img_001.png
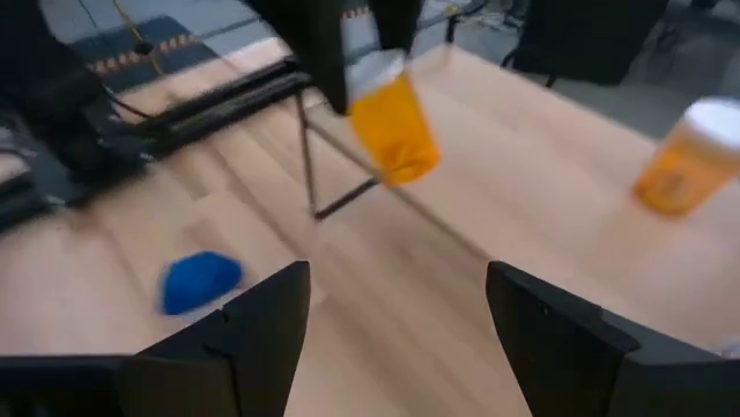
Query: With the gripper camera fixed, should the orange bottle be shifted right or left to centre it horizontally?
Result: left
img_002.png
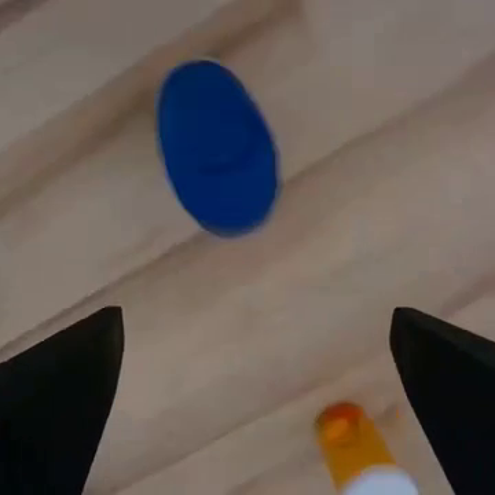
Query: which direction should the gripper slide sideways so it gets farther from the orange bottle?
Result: left
